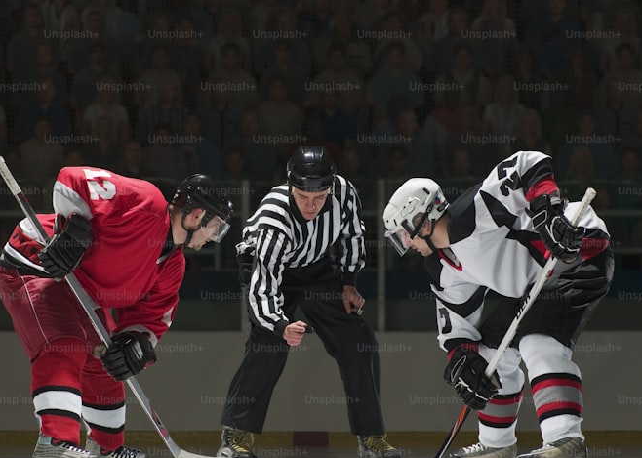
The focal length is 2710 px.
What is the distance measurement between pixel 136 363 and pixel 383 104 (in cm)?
644

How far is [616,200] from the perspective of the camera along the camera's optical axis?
43.1 ft

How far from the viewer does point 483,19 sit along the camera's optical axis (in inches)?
627

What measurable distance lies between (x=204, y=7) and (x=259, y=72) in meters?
0.86

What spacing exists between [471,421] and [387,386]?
1.89 ft

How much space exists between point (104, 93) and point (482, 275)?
19.9 feet

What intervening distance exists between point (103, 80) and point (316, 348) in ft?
9.53

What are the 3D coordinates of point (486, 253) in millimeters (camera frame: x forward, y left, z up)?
(9153, -558, -82)

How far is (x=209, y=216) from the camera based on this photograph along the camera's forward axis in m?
8.90

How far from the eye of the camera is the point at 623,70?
1538 centimetres

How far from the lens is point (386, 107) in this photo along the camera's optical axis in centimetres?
1507

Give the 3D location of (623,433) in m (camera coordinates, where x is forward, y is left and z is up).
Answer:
(12.97, -1.45, -0.97)

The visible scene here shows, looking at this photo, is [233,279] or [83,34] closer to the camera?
[233,279]

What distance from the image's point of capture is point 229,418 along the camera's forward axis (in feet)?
32.3

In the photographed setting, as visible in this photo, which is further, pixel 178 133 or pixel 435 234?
pixel 178 133

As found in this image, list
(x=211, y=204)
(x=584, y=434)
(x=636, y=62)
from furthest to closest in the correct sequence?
1. (x=636, y=62)
2. (x=584, y=434)
3. (x=211, y=204)

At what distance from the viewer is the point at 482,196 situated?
9.05 meters

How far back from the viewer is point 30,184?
42.5ft

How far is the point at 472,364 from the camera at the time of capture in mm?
9023

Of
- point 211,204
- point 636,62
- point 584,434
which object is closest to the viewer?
point 211,204

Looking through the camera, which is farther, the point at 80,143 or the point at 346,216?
the point at 80,143

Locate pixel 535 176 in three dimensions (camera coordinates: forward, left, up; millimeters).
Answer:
(8829, -696, 171)

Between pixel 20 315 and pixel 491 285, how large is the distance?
1621mm
